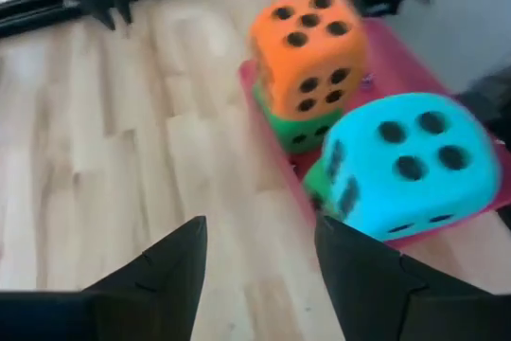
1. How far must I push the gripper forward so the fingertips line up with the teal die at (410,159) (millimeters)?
about 75 millimeters
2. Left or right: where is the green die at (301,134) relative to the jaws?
right
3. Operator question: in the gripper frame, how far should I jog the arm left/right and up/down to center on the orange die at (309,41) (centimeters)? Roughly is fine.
5 centimeters to the right / 7 centimeters up
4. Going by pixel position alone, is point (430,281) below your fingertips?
yes
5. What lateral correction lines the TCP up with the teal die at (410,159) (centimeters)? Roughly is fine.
9 centimeters to the right
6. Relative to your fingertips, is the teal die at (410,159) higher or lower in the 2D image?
higher
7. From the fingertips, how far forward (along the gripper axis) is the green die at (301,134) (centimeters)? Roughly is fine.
about 23 centimeters
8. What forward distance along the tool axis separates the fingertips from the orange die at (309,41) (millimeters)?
about 154 millimeters
